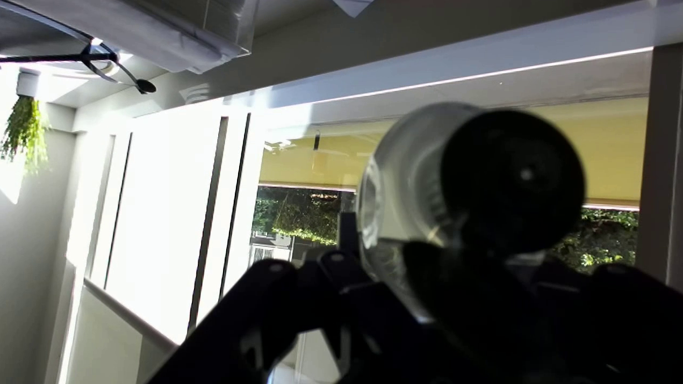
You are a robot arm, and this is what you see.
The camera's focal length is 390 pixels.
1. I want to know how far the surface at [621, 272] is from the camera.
I'd say 11.4 cm.
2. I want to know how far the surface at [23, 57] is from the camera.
I'd say 97.8 cm.
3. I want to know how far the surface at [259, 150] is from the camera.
I'd say 108.7 cm.
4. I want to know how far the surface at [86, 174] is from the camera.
I'd say 178.0 cm.
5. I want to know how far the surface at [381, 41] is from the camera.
I'd say 49.8 cm.
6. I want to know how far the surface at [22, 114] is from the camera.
I'd say 136.5 cm.
